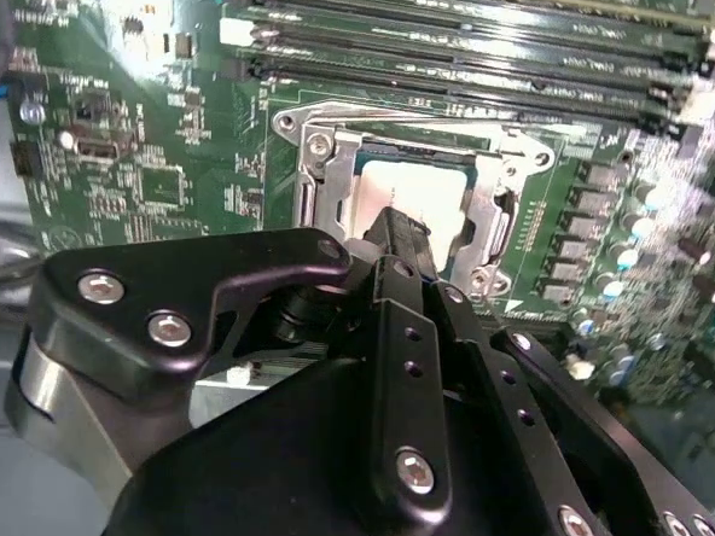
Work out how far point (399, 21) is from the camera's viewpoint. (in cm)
15.1 cm
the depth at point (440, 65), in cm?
15.9 cm
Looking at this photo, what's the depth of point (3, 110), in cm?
17.9 cm
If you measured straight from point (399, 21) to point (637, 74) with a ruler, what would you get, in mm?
83 mm
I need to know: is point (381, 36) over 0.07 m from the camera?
yes
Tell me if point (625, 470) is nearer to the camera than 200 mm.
yes
